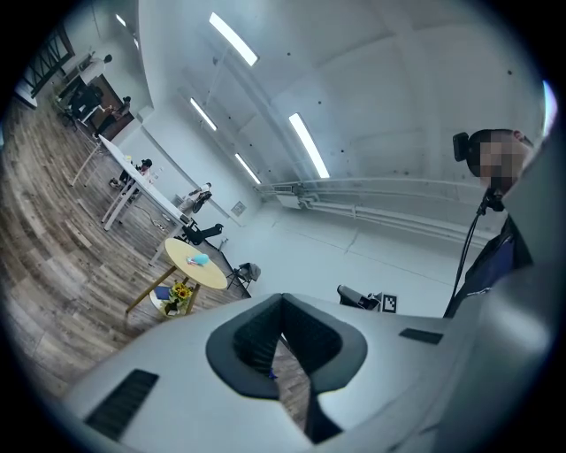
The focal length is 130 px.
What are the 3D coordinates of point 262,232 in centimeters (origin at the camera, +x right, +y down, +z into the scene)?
(-82.7, 29.0, 507.9)

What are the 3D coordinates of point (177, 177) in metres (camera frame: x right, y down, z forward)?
(-4.038, -1.801, 4.135)

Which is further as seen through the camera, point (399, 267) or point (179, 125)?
point (179, 125)

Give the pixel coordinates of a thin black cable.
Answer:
(462,257)

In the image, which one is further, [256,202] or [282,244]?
[256,202]

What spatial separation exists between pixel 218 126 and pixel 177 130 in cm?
178.1

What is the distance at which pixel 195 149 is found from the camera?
14.136 feet

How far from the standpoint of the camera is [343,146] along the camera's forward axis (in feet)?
8.715

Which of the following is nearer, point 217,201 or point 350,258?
point 350,258

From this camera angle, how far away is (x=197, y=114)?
148.90 inches

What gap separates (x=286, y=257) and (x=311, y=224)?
1.232 meters

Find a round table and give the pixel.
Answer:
(212,276)

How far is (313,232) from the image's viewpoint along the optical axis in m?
3.694

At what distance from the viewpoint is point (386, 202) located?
2.704 meters

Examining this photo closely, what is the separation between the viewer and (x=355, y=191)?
3.070 meters

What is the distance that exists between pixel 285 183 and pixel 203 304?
364.0cm

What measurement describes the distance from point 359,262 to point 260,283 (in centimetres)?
259.6

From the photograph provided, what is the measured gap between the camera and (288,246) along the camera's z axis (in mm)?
3878

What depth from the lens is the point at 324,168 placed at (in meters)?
2.367
